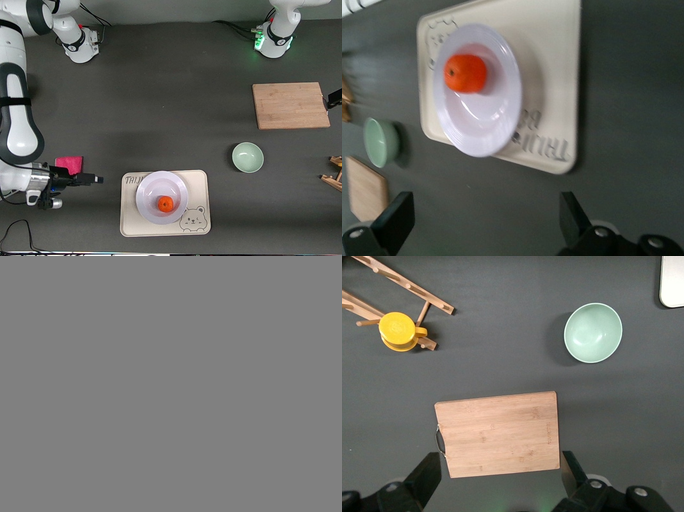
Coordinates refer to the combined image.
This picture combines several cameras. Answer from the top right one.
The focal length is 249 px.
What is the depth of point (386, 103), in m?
0.72
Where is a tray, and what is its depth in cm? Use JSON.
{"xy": [553, 54], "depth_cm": 34.4}
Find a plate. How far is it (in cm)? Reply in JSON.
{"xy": [490, 131], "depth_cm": 43.5}
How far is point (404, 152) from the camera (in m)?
0.68
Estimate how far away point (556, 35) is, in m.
0.34
